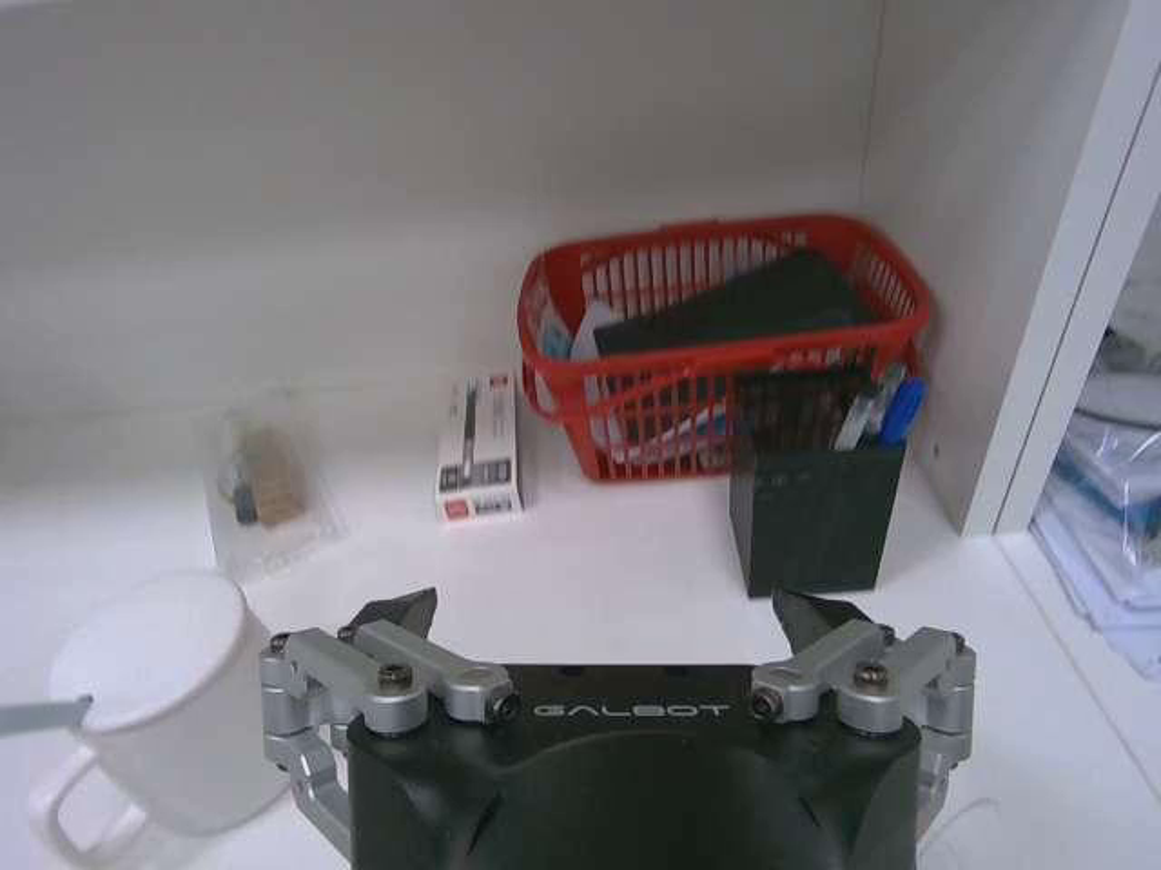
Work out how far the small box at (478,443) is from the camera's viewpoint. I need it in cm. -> 51.7 centimetres
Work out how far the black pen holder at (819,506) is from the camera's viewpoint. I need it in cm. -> 36.1 centimetres
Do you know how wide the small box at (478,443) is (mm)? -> 57 millimetres
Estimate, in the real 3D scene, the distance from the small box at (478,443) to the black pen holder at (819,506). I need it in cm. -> 25.1 centimetres
